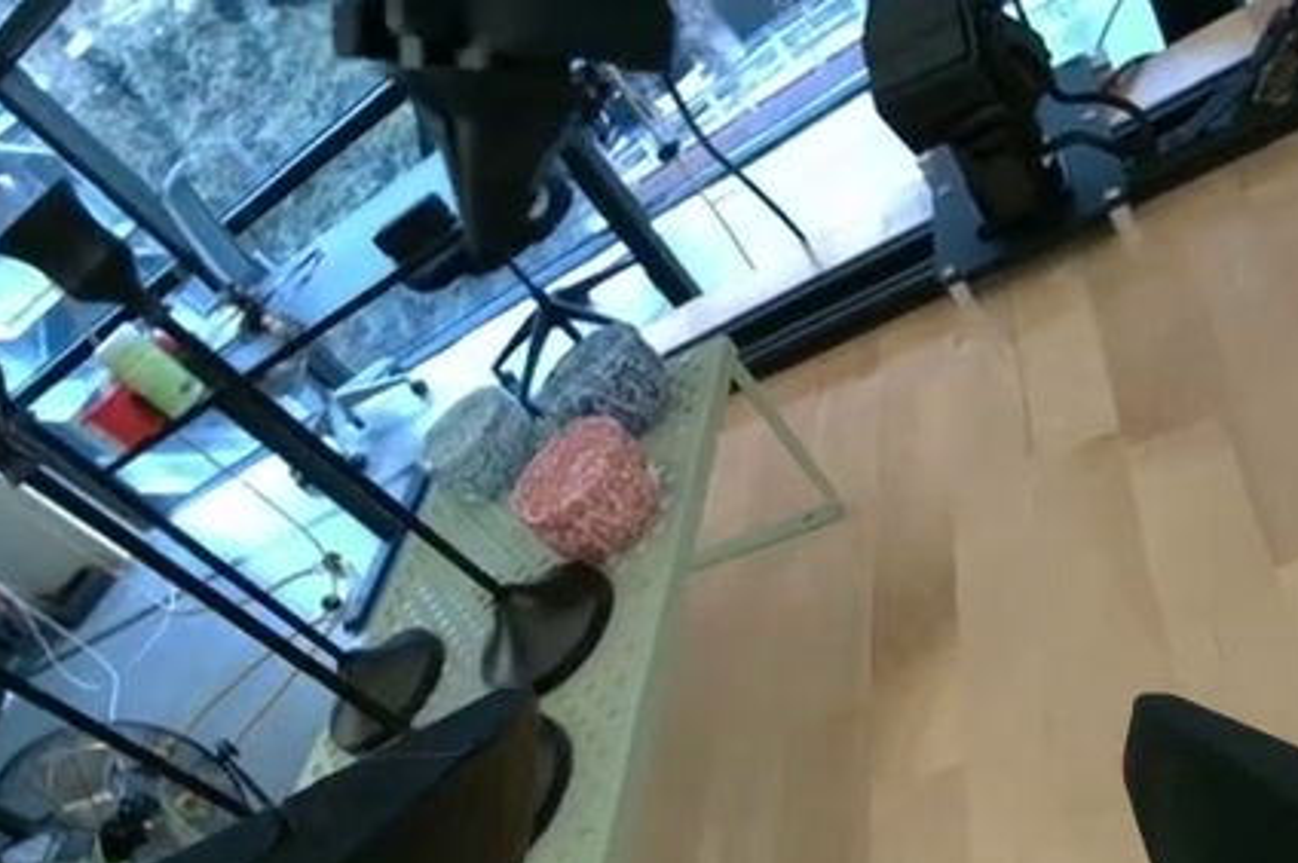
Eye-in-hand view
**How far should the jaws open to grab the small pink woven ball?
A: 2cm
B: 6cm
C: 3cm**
B

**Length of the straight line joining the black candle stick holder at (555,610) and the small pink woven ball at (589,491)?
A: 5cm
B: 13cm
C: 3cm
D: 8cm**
A

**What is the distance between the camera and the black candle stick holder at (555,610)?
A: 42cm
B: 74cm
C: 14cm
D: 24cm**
A

